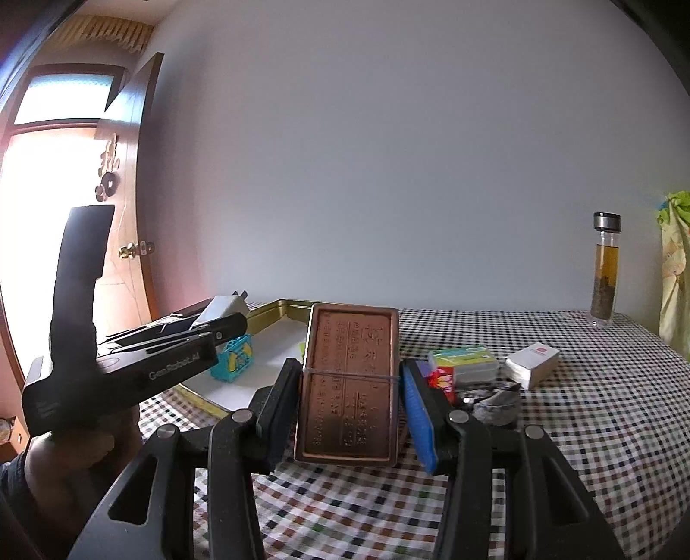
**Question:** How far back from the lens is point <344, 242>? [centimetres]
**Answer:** 59.1 centimetres

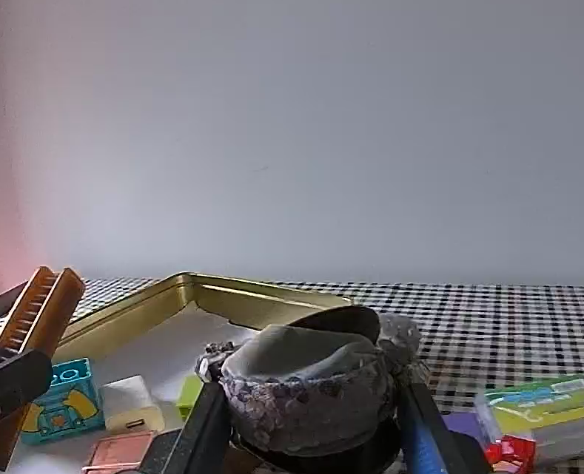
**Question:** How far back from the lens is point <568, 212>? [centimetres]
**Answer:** 42.1 centimetres

